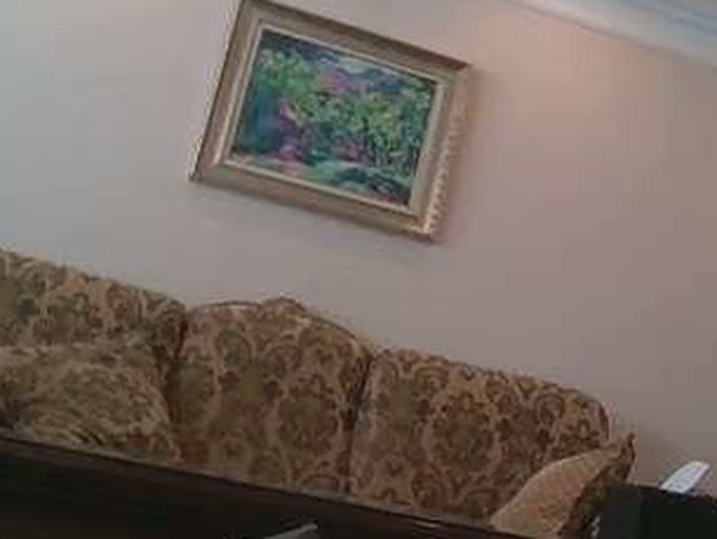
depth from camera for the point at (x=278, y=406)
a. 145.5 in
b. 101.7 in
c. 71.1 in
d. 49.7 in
b

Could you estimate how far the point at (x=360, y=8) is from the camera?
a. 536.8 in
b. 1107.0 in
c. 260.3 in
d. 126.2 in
d

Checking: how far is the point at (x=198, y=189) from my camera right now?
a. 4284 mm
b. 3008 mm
b

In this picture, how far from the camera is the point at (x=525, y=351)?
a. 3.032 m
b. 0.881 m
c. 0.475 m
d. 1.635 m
a

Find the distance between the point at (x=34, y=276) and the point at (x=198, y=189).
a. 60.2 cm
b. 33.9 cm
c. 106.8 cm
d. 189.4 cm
a

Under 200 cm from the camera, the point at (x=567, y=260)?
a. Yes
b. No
b

